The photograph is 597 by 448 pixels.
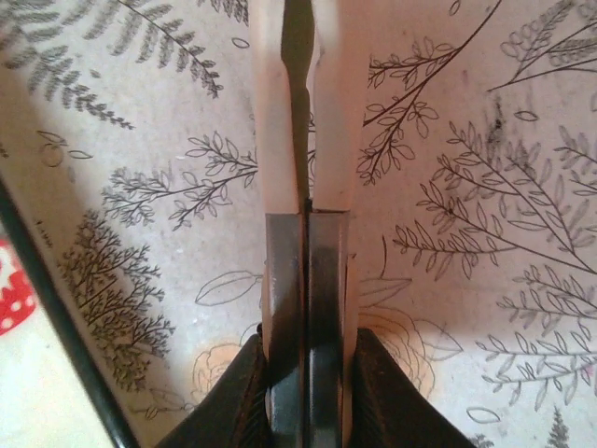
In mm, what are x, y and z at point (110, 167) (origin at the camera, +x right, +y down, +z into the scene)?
(-57, -18, 109)

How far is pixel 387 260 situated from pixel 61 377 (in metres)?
0.110

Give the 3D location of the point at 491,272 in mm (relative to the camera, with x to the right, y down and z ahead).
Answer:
(53, 12, 100)

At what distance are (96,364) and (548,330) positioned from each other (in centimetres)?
12.6

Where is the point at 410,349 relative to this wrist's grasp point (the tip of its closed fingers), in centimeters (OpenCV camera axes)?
(3.0, 0.3, 0.9)

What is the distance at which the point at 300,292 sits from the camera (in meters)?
0.076

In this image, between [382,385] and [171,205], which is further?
[171,205]

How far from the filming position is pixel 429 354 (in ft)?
0.343

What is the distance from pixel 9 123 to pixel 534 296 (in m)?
0.164

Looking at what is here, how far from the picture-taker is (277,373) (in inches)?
3.06

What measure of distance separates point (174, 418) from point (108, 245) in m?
0.059

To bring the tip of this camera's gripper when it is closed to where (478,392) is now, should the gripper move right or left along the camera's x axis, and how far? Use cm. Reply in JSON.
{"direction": "right", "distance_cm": 4.9}

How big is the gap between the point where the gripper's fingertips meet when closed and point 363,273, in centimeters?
2.6

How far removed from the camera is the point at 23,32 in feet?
0.354

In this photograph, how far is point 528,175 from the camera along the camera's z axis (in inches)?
3.79

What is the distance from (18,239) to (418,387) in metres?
0.120

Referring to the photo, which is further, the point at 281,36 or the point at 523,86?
the point at 523,86

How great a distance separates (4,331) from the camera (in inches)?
4.56

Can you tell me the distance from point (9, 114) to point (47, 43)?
25mm

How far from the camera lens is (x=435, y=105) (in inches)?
3.82

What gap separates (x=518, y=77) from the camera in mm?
94

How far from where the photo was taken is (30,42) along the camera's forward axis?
10.8cm

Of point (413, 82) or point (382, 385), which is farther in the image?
point (413, 82)

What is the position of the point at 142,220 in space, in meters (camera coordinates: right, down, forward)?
(-0.048, -0.002, 0.110)

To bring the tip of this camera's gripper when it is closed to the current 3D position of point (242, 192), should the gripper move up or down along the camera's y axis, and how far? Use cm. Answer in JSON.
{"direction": "up", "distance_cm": 4.2}
